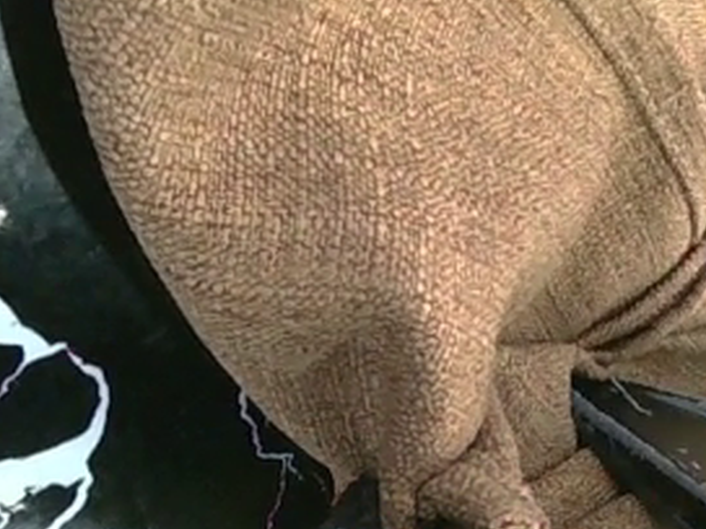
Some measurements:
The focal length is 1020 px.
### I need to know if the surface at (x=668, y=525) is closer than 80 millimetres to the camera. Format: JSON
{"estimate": false}

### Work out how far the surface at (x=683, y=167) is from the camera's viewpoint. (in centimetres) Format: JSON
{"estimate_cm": 17.0}

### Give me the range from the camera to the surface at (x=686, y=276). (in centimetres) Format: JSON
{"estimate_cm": 18.0}

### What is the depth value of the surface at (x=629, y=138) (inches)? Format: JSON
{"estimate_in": 6.4}

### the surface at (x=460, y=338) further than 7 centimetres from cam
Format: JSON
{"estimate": true}

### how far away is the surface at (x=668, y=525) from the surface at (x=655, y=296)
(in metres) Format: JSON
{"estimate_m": 0.041}

